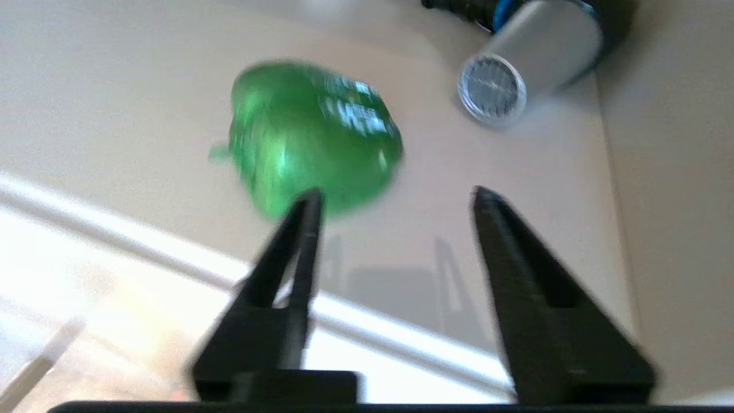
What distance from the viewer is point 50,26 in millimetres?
251

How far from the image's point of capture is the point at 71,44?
247mm

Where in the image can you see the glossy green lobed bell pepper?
(312, 138)

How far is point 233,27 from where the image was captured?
0.286 meters

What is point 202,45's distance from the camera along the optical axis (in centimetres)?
26.6

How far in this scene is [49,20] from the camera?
0.831ft

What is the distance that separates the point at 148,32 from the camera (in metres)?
0.266

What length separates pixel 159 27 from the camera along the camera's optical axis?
10.66 inches

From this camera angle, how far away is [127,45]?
0.840 ft

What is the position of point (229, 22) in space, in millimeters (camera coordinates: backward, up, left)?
(-288, 146, 110)
